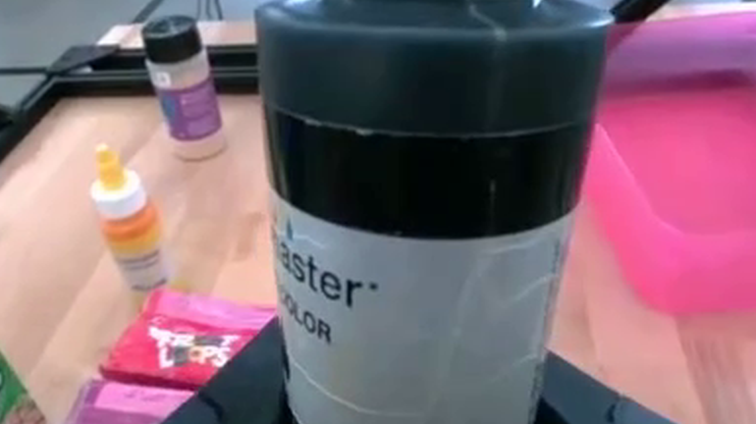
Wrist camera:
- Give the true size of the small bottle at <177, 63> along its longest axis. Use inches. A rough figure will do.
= 4
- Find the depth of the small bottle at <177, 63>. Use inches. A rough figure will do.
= 19
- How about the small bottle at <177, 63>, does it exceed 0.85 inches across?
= yes
